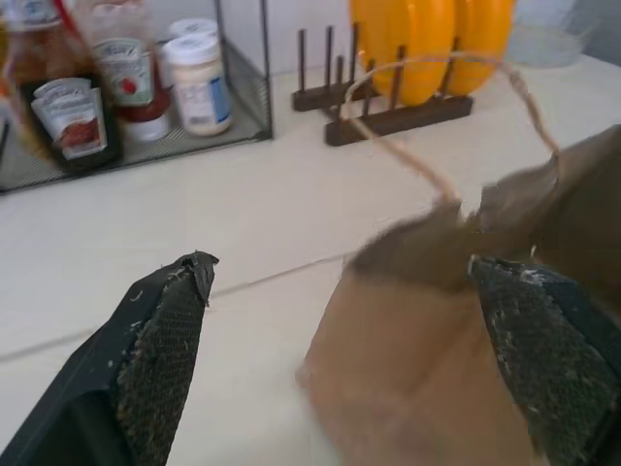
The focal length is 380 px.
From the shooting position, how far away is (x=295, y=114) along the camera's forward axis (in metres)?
0.469

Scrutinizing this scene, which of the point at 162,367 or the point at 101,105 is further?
the point at 101,105

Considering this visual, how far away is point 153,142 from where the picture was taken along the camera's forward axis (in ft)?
1.393

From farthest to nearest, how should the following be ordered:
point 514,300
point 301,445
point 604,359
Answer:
point 301,445 → point 514,300 → point 604,359

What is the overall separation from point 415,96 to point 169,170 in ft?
0.892

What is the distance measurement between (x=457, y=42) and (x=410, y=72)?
62 millimetres

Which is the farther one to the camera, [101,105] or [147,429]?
[101,105]

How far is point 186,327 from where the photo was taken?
85 mm

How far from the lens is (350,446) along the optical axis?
200 millimetres

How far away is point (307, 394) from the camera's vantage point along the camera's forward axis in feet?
0.736

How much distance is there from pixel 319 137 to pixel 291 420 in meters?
0.308

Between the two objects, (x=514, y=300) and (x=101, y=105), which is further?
(x=101, y=105)

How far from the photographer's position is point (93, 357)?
0.201ft

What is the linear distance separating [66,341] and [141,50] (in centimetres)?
26.8

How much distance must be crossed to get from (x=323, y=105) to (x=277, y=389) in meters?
0.353

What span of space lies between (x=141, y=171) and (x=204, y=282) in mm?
340

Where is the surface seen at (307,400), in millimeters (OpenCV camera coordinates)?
(-2, 96, 222)

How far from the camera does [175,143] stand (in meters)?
0.424

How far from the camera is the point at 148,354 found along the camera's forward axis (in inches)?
2.59

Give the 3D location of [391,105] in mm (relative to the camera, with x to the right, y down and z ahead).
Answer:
(90, -145, 424)

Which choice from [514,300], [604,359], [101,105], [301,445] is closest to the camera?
[604,359]

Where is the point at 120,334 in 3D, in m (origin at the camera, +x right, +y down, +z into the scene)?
(-0.032, 0.017, 0.065)

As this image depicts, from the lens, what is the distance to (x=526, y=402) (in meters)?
0.079
